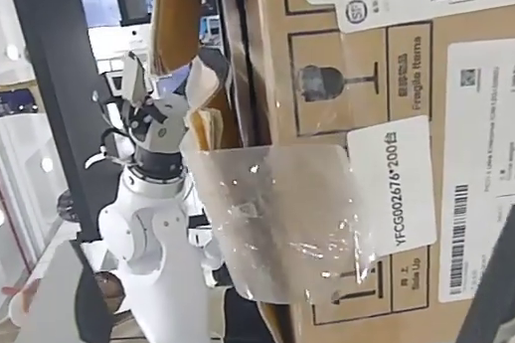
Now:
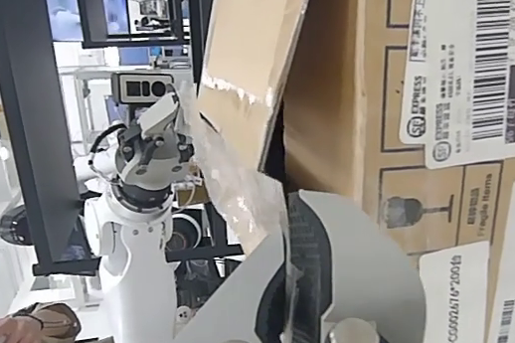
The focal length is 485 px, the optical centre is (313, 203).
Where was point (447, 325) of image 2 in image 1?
[391, 213]
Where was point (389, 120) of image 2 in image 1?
out of view
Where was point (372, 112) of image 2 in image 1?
out of view
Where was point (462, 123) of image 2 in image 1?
out of view
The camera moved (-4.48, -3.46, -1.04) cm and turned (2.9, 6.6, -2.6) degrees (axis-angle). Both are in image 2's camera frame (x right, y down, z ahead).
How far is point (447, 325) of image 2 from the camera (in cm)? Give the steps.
In image 1: (391, 213)
Lens distortion: small
With the camera's turn undone = (391, 213) rotated by (-2.9, -6.6, 2.6) degrees = (334, 240)
Parallax in x = 334 - 447 = -113 px
Pixels from centre = 334 - 313 = 21 px
Depth = (focal length · move right - pixels from centre · move ahead) / parallax = (485 · (-4.48) - 21 · (-1.04)) / (-113) = (-2172.8 - (-21.84)) / (-113) = -2150.96 / (-113) = 19.0 cm
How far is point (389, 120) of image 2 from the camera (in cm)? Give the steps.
In image 1: out of view, so can't triangulate
Estimated depth ≈ 15.6 cm
